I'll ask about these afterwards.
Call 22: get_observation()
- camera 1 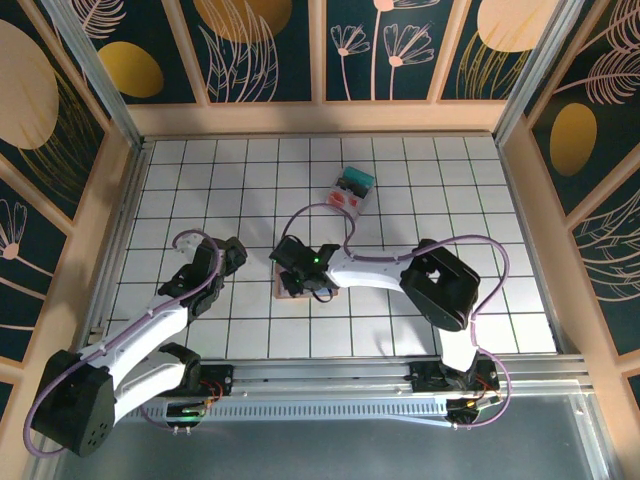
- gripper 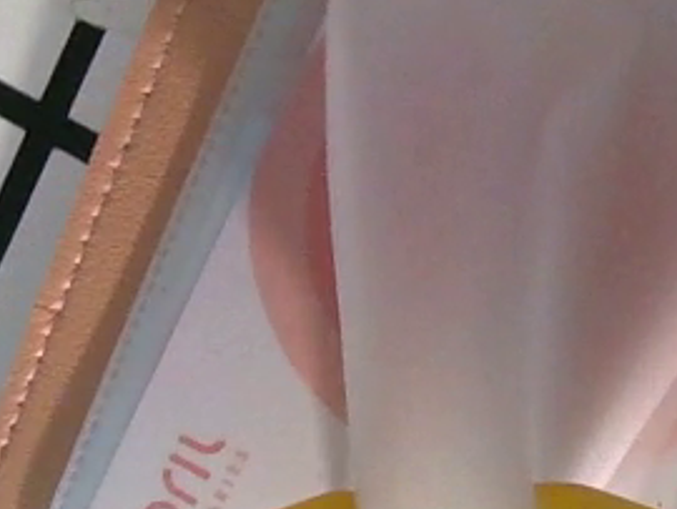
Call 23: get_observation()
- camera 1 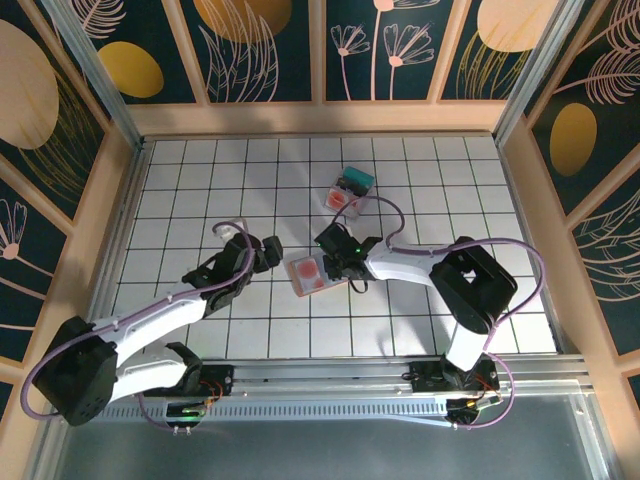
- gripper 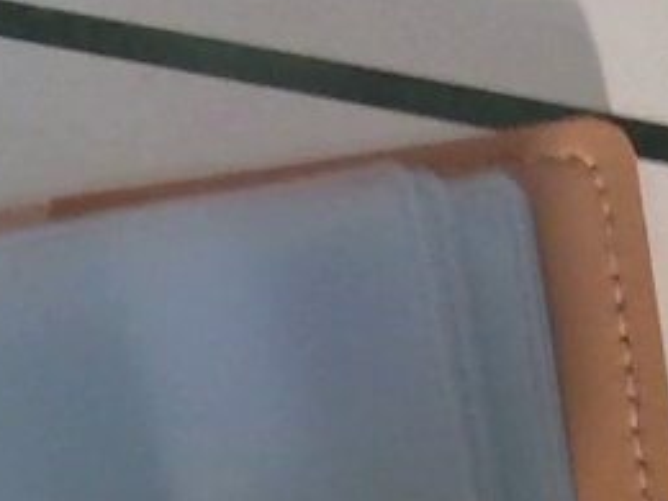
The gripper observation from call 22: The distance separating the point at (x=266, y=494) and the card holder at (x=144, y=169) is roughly 1.6 in.
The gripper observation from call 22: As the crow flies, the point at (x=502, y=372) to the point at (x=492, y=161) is 0.9 in.
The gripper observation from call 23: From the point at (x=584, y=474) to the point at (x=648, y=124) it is 1.4 in.
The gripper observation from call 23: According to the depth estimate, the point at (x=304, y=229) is 4.0 in from the camera.
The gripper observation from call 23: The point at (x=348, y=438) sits 3.9 in from the camera.
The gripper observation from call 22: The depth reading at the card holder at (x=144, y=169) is 4.6 in.
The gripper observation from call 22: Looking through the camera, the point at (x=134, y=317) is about 4.7 in away.
